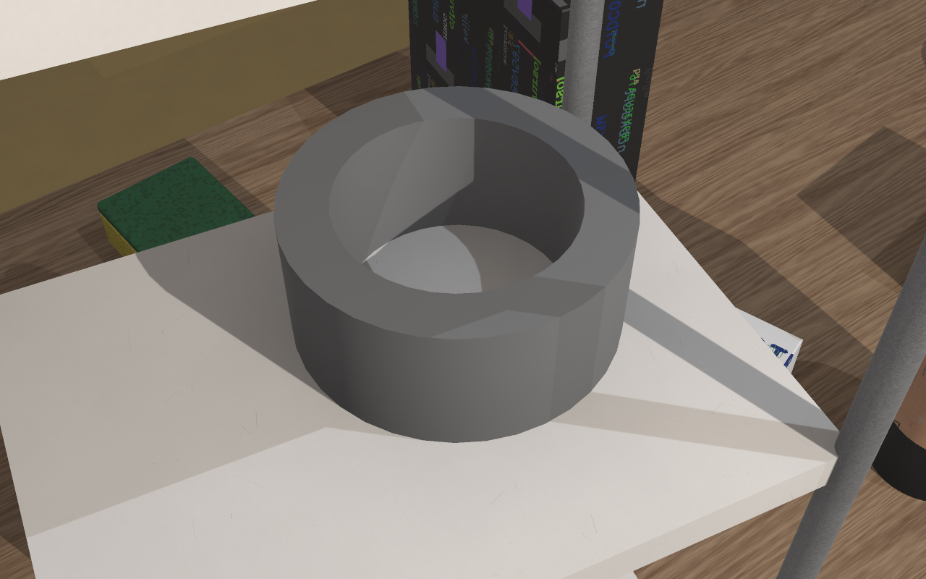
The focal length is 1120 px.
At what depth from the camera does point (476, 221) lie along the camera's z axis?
1.286 ft

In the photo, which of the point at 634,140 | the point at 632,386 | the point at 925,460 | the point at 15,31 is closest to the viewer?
the point at 15,31

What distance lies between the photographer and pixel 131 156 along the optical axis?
1684mm

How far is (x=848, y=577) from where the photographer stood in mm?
550

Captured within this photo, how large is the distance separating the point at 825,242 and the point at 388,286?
0.47 metres

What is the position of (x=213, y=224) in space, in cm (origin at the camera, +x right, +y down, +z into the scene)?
(-14.9, -3.9, 66.8)

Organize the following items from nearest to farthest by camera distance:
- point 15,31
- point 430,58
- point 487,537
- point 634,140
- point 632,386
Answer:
point 15,31 < point 487,537 < point 632,386 < point 634,140 < point 430,58

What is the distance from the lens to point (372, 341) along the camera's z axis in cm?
30.5

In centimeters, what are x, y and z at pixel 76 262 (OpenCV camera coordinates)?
(-23.9, -1.7, 69.2)

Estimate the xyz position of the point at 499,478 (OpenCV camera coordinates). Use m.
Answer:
(0.011, 0.055, 0.324)

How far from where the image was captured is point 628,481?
1.060 feet

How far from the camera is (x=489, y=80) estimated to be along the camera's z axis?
0.64 metres

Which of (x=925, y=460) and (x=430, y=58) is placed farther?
(x=430, y=58)

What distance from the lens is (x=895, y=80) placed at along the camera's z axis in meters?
0.82

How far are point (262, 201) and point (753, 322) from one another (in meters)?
0.33

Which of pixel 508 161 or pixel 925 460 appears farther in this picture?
pixel 925 460

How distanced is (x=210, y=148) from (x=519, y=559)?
0.52 metres

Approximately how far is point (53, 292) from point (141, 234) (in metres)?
0.30

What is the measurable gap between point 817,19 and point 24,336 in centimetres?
69.5

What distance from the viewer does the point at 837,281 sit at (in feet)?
2.24

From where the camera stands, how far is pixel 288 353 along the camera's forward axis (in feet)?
1.16

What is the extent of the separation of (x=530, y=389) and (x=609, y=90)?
12.05 inches
